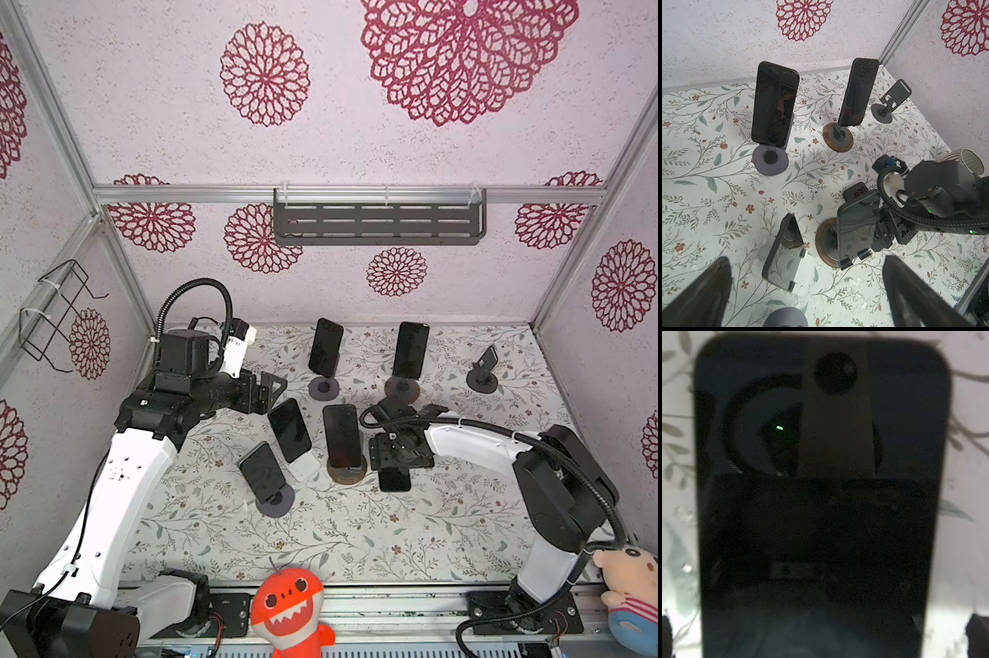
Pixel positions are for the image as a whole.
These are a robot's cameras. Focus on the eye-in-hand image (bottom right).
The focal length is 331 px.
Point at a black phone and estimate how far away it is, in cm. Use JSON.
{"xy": [822, 518], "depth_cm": 9.8}
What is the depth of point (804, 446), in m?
0.094
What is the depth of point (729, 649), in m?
0.108
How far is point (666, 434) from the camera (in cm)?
10.3
